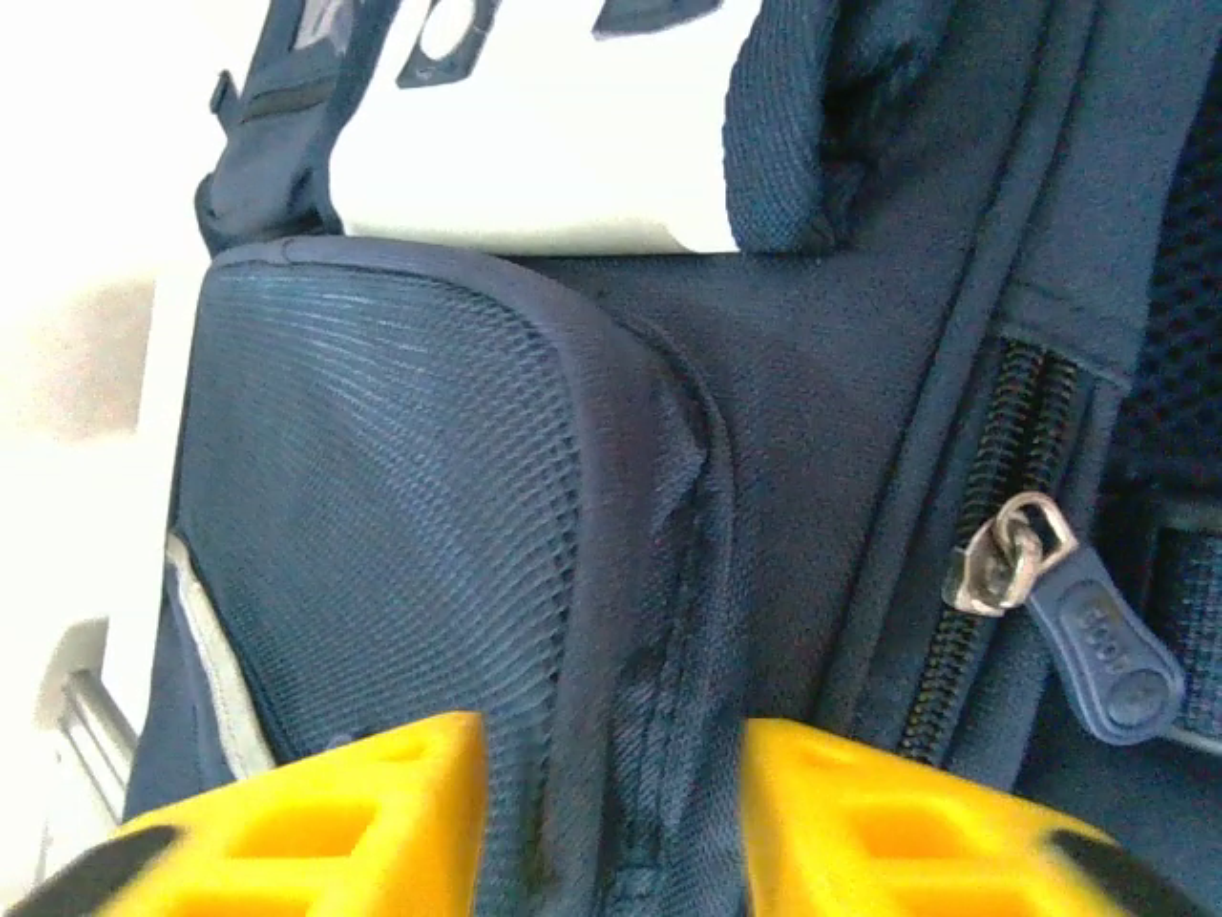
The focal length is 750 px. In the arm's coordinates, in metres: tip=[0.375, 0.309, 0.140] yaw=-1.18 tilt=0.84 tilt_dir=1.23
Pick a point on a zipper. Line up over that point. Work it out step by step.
Zipper: at (1041, 564)
Going straight down, the gripper lands at: (615, 754)
Gap right in the image ≈ 0.041 m
Gap up in the image ≈ 0.024 m
Image right, in the arm's axes = (cos(yaw), sin(yaw)) = (cos(-1.18), sin(-1.18)) = (0.381, -0.925)
Image up, in the arm's axes = (-sin(yaw), cos(yaw)) = (0.925, 0.381)
Move = gap right × image right + gap up × image up = 0.041 × (0.381, -0.925) + 0.024 × (0.925, 0.381) = (0.038, -0.029) m
New position = tip + move = (0.375, 0.309) + (0.038, -0.029) = (0.413, 0.280) m
Distance to move = √(0.038² + (-0.029)²) = 0.048 m
Lined up before the move (within 0.02 m)? 0.048 ≥ 0.02, so no
